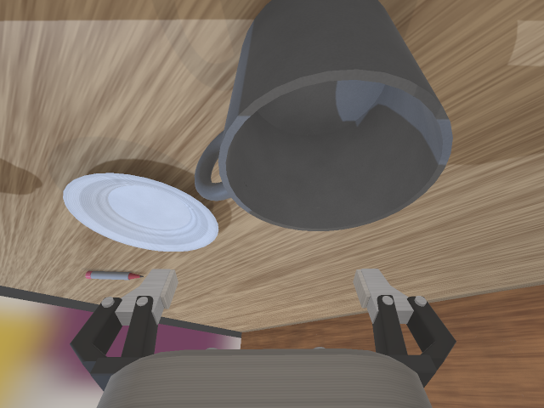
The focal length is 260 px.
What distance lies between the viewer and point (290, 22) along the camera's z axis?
99 mm

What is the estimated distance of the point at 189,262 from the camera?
399 mm

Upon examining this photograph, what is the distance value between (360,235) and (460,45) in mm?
214

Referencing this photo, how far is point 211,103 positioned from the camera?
0.570 feet

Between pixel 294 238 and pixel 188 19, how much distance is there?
0.809 feet

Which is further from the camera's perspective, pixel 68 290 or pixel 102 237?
pixel 68 290

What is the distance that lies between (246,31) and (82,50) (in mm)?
96

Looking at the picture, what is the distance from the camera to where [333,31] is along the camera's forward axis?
86 millimetres

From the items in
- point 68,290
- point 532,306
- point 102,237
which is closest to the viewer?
point 102,237

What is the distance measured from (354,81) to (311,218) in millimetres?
86

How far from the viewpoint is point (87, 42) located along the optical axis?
0.145m

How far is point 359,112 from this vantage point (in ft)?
0.562

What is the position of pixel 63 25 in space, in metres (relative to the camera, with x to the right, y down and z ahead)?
(-0.112, -0.096, 0.139)

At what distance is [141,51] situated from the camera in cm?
14.8

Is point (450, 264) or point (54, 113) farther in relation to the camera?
point (450, 264)

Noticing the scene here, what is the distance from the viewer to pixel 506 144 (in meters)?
0.194

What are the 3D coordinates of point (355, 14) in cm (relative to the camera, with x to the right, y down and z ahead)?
(3.1, -7.1, 9.6)
